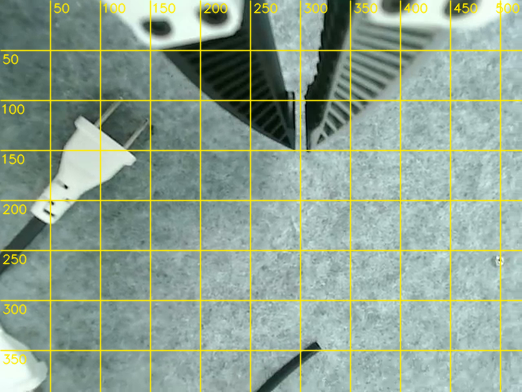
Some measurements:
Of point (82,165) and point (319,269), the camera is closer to point (82,165).
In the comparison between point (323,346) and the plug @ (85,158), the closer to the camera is the plug @ (85,158).
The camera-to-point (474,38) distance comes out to 167 mm.
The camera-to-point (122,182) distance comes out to 138 mm.
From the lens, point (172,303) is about 144 mm away.
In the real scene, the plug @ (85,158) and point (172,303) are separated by 63 mm, point to point.
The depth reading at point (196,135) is 143 mm.
